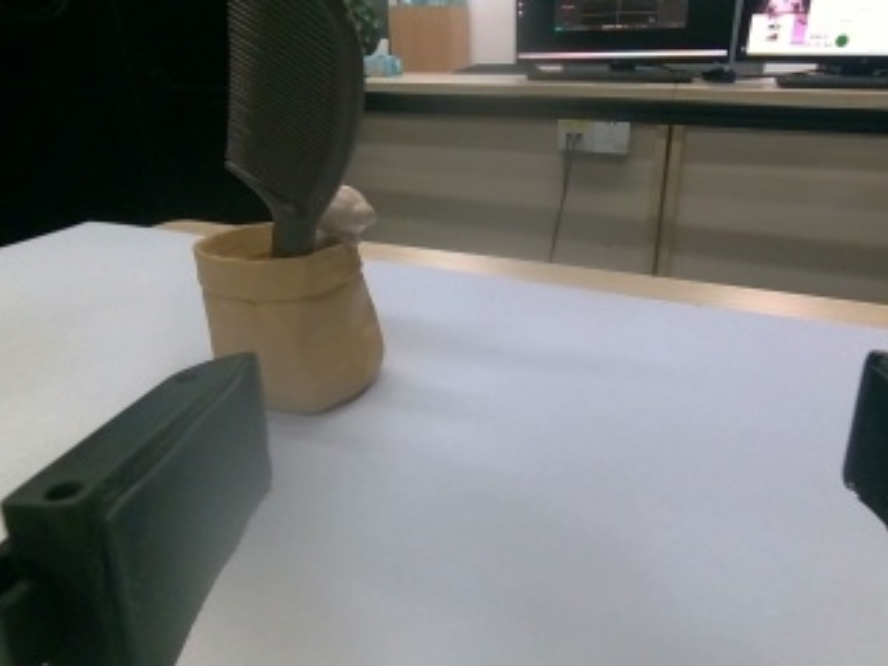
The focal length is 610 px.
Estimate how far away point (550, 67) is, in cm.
179.9
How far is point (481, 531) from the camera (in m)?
0.222
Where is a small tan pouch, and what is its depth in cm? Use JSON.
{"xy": [289, 326], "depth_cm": 27.2}
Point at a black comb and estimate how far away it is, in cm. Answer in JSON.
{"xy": [292, 104], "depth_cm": 21.0}
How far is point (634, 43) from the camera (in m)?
1.691
